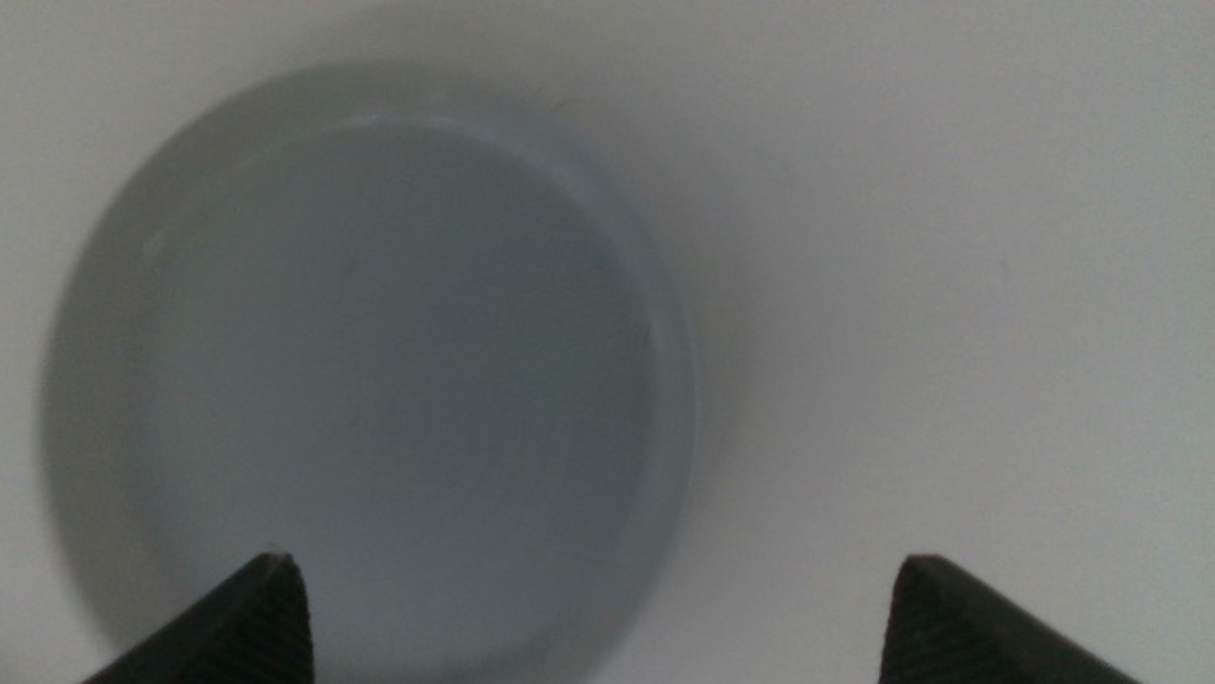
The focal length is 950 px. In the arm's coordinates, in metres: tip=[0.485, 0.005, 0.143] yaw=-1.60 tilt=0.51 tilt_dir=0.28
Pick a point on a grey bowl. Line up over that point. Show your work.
Grey bowl: pixel (378, 378)
Where the gripper would land: (654, 569)
Offset right in the image ≈ -0.078 m
Offset up in the image ≈ 0.053 m
Image right, in the arm's axes = (cos(yaw), sin(yaw)) = (cos(-1.60), sin(-1.60)) = (-0.029, -1.000)
Image up, in the arm's axes = (-sin(yaw), cos(yaw)) = (1.000, -0.029)
Move = offset right · image right + offset up · image up = -0.078 · (-0.029, -1.000) + 0.053 · (1.000, -0.029) = (0.055, 0.076) m
New position = tip + move = (0.485, 0.005) + (0.055, 0.076) = (0.540, 0.081) m
Distance to move = √(0.055² + 0.076²) = 0.094 m
Already lined up (within 0.02 m)? 0.094 ≥ 0.02, so no
